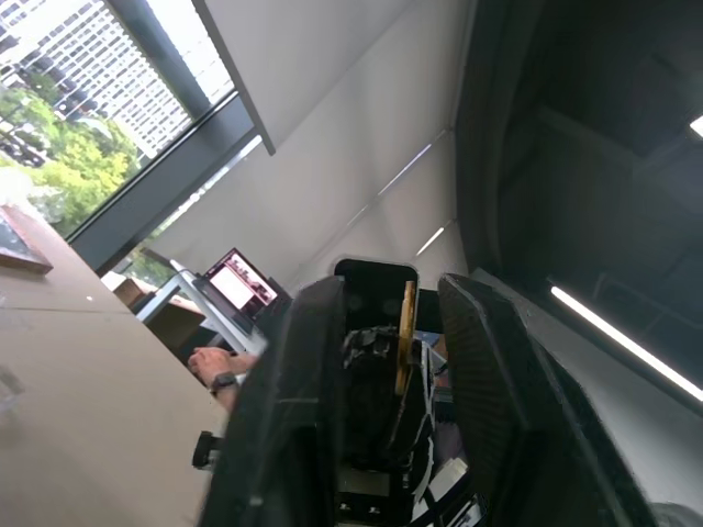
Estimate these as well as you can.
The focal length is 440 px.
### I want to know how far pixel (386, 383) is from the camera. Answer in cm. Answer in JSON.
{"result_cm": 12.0}

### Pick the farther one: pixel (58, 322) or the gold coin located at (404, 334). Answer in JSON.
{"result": "pixel (58, 322)"}

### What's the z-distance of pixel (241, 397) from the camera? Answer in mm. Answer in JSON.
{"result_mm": 65}

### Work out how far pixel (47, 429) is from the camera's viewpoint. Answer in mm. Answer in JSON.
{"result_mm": 348}

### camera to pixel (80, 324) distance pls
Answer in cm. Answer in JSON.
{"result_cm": 58.1}

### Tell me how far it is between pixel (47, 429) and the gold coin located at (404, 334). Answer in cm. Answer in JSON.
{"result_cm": 36.9}

